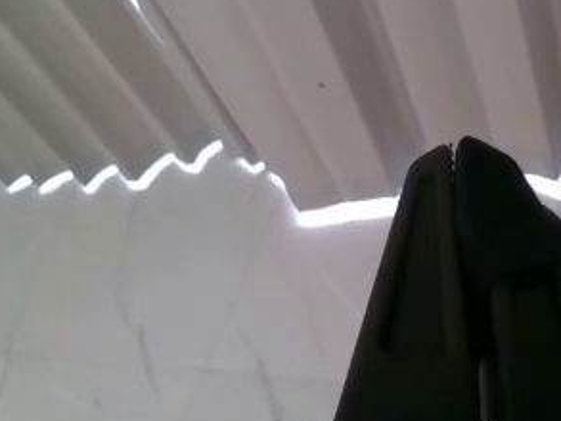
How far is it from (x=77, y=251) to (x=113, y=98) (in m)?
0.45

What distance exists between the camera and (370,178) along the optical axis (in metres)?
1.59

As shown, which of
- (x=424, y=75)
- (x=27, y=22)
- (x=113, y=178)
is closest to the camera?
(x=424, y=75)

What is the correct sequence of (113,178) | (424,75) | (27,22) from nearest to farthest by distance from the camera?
(424,75) < (27,22) < (113,178)

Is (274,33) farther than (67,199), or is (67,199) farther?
(67,199)

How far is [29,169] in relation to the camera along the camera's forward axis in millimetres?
2205

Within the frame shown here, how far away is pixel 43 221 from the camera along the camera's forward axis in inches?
81.64

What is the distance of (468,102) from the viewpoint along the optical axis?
1354 millimetres

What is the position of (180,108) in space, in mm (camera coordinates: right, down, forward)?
(-270, -290, 1835)

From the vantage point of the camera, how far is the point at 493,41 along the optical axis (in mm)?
1190

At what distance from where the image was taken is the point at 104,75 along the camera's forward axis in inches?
70.12

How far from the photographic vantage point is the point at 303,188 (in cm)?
168.1

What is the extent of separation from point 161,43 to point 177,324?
695 mm

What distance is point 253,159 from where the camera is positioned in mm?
1828

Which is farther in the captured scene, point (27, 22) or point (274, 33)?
point (27, 22)

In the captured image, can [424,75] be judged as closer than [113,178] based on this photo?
Yes

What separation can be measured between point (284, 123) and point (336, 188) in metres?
0.22

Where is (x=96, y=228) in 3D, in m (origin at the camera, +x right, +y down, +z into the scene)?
(-0.518, 0.050, 1.952)

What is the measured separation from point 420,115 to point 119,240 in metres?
0.94

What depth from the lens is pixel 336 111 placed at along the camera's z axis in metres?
1.50

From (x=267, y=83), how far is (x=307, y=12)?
0.28 m

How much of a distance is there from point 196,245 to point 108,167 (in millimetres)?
527

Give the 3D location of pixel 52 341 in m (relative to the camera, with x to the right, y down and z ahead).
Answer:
(-0.565, 0.332, 1.746)
